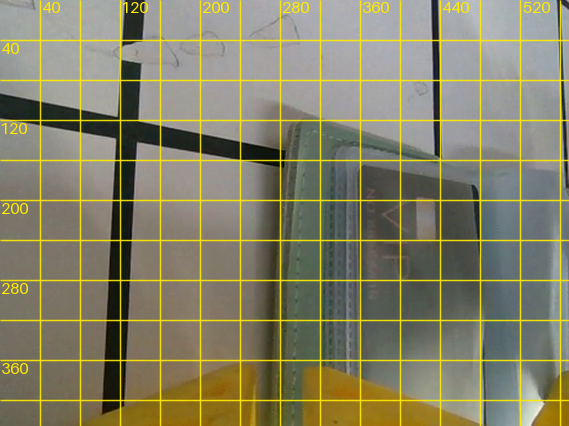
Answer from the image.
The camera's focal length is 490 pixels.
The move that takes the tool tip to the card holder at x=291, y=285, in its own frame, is 0.1 inches to the right, 0.6 inches up and 0.6 inches forward.
